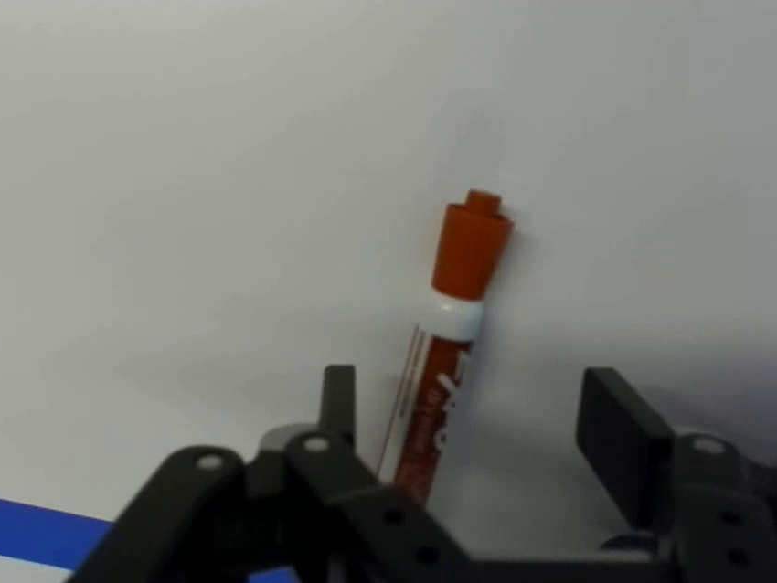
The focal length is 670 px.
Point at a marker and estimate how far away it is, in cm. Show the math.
Position in the image: (473, 234)
Edge pixels: (413, 335), (469, 353)
Apparent size = √((469 - 413)² + (353 - 335)²) = 59 px
Physical size ≈ 1.7 cm
Distance = focal length · physical size / apparent size = 670 · 1.7 / 59 = 19.3 cm
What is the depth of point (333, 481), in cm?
11.0
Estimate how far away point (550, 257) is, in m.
0.193
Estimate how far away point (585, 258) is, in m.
0.192
